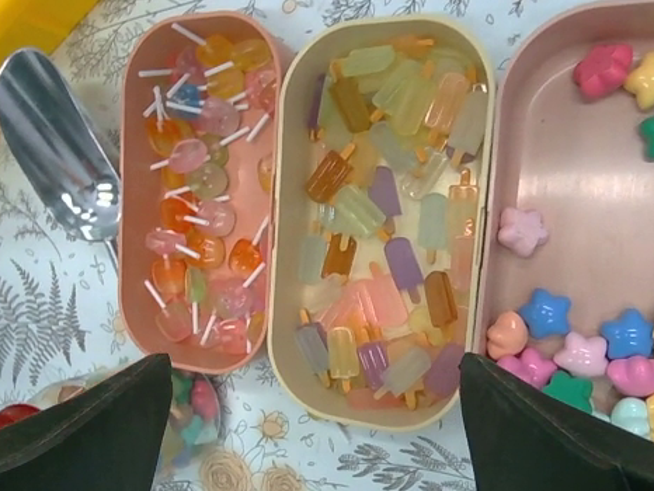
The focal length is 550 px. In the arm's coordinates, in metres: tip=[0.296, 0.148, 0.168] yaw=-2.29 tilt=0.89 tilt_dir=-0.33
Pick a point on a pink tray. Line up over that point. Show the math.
Pink tray: at (569, 162)
Going straight down, the gripper lands at: (434, 318)
Error right in the picture ~ 0.060 m
Error up in the picture ~ 0.075 m
Picture right, in the arm's axes = (cos(yaw), sin(yaw)) = (cos(-2.29), sin(-2.29)) = (-0.659, -0.752)
Picture up, in the arm's axes = (-sin(yaw), cos(yaw)) = (0.752, -0.659)
Move = error right * picture right + error up * picture up = 0.060 * (-0.659, -0.752) + 0.075 * (0.752, -0.659) = (0.017, -0.095) m
New position = tip + move = (0.296, 0.148) + (0.017, -0.095) = (0.313, 0.053) m
Distance to move = sqrt(0.017**2 + (-0.095)**2) = 0.097 m
Already lined up (within 0.02 m)? 0.097 >= 0.02, so no
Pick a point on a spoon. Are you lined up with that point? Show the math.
Spoon: at (68, 162)
Going straight down, the gripper lands at: (434, 318)
Error right in the picture ~ -0.226 m
Error up in the picture ~ 0.090 m
Picture right, in the arm's axes = (cos(yaw), sin(yaw)) = (cos(-2.29), sin(-2.29)) = (-0.659, -0.752)
Picture up, in the arm's axes = (-sin(yaw), cos(yaw)) = (0.752, -0.659)
Move = error right * picture right + error up * picture up = -0.226 * (-0.659, -0.752) + 0.090 * (0.752, -0.659) = (0.217, 0.111) m
New position = tip + move = (0.296, 0.148) + (0.217, 0.111) = (0.513, 0.259) m
Distance to move = sqrt(0.217**2 + 0.111**2) = 0.244 m
Lined up (within 0.02 m)? 0.244 >= 0.02, so no
